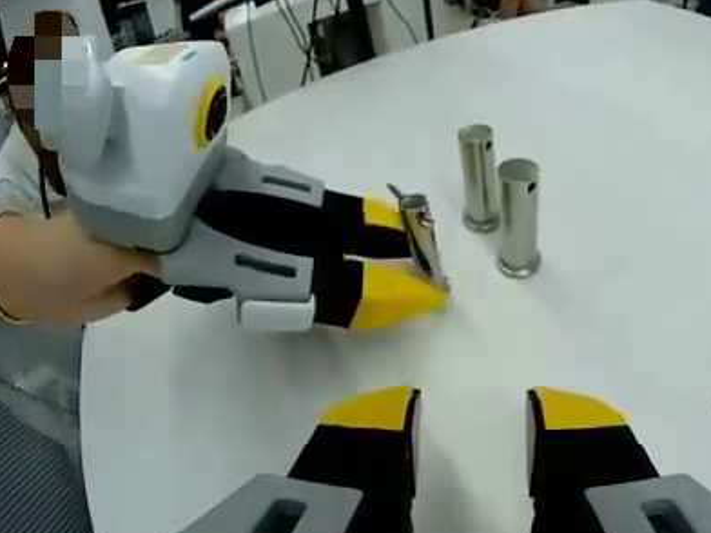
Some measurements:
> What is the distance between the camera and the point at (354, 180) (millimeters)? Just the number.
305
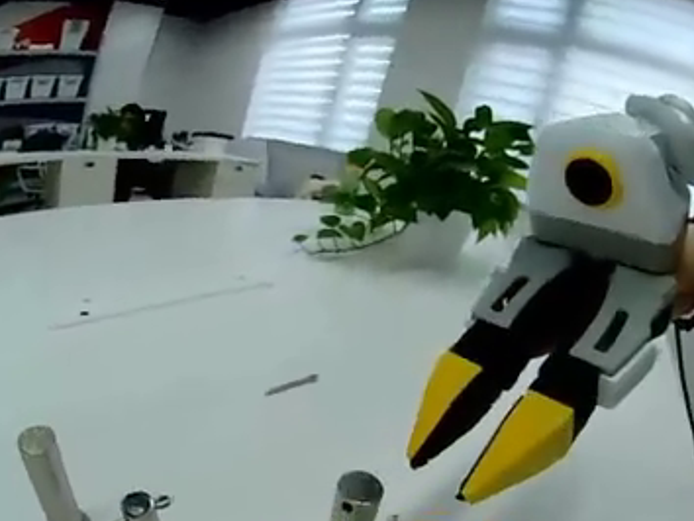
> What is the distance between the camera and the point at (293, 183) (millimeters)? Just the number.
1738
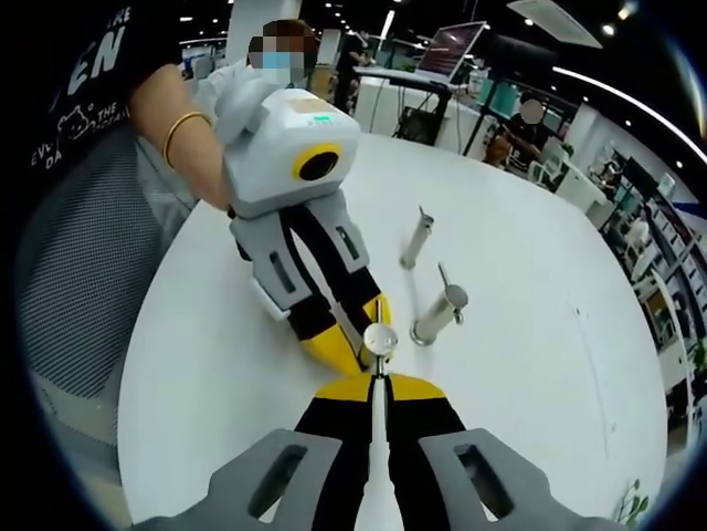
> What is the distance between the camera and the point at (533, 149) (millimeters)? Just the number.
1624
